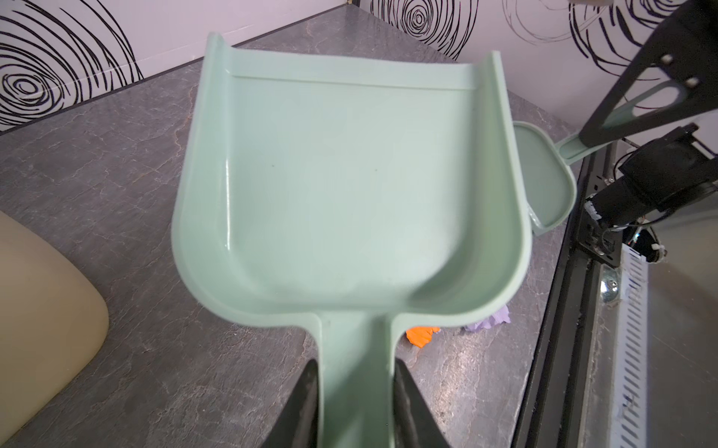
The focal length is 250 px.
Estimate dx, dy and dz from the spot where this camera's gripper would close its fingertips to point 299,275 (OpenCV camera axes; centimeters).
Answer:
(-2.6, -3.0, 2.4)

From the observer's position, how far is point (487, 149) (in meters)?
0.125

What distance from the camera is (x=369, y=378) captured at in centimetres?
8.1

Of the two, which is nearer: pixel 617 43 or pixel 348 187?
pixel 348 187

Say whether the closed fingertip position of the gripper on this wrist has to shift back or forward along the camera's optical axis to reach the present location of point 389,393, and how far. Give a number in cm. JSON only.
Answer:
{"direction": "back", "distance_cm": 2.0}

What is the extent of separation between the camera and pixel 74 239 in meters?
0.285

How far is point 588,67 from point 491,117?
0.685m

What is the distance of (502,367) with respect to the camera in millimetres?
294

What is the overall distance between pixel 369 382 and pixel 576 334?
39.5 centimetres

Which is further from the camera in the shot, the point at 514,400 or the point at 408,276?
the point at 514,400

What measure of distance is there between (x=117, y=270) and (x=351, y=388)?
328mm

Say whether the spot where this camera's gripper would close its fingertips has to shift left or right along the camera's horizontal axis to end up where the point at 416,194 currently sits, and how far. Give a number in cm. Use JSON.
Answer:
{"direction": "right", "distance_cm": 3.1}

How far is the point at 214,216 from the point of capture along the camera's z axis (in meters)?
0.112

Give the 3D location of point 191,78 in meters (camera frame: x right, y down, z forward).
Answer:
(-0.297, -0.253, 0.450)

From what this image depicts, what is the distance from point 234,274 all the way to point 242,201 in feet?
0.106

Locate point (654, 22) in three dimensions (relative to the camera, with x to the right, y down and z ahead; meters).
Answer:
(0.560, -0.363, 0.472)

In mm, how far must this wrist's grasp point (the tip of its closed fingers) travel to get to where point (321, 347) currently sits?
21

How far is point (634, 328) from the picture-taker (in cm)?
34.4

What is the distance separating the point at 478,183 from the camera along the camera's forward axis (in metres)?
0.126

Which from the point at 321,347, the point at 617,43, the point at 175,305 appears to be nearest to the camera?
the point at 321,347

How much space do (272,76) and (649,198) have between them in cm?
53.2

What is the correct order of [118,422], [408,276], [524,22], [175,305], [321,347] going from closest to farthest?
[321,347] → [408,276] → [118,422] → [175,305] → [524,22]

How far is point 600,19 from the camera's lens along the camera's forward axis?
50.9cm

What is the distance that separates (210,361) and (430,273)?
9.68 inches

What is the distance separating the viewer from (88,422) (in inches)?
8.47

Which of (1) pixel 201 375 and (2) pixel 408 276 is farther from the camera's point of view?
(1) pixel 201 375

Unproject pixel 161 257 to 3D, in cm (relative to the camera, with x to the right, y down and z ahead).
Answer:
(-22.6, 3.2, 29.1)
